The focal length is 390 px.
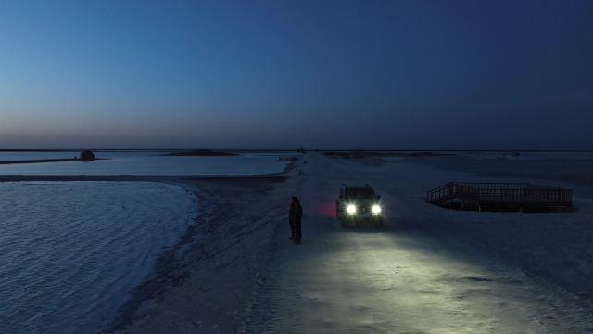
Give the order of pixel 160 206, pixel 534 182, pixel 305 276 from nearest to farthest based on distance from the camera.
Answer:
pixel 305 276
pixel 160 206
pixel 534 182

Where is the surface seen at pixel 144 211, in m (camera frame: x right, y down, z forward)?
(-12.23, 3.62, 31.53)

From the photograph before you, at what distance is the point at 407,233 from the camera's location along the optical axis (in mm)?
19376

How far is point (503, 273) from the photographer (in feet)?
40.8

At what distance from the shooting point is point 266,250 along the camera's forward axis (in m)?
15.7

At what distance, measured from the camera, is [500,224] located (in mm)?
23513

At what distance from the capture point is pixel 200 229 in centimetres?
2420

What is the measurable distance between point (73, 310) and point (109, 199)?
97.6 feet

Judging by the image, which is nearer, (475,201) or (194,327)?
(194,327)

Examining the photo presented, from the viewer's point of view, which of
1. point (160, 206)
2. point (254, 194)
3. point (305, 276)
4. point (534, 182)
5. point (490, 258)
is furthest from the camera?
point (534, 182)

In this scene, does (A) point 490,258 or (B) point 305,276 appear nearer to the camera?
(B) point 305,276

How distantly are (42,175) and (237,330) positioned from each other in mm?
81165

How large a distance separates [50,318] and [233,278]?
5.30 metres

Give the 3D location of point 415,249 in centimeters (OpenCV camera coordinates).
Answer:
(483, 333, 1580)

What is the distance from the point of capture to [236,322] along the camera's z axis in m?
9.04

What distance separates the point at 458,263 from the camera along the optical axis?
44.4 ft

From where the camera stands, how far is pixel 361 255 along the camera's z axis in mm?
14514

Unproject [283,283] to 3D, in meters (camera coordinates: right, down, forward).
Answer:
(-0.36, 3.38, 11.38)

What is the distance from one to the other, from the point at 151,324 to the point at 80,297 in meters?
4.45

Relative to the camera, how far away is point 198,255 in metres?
17.8

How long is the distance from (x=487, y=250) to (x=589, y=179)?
200 feet

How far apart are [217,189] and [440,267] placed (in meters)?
38.2

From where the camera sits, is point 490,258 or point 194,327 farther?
point 490,258
